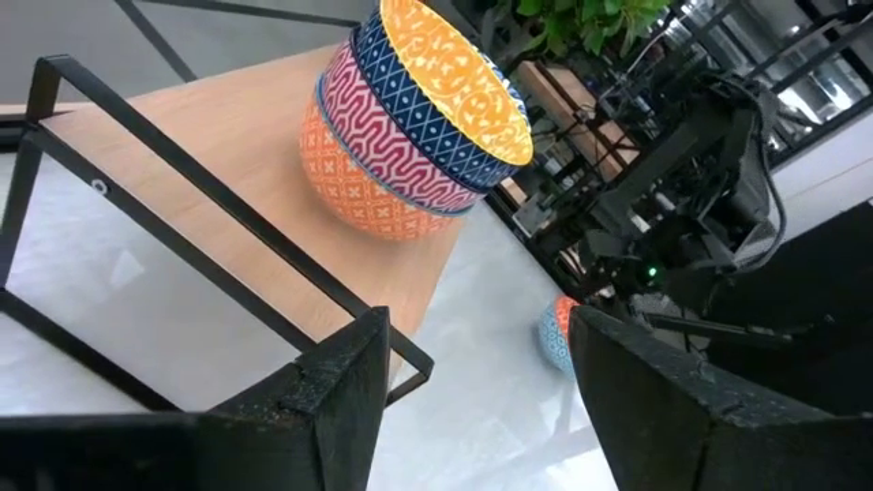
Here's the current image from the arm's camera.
move to the bowl @ (x=379, y=145) in tool frame	left by 1.6 inches, then up by 1.2 inches, then forward by 4.8 inches
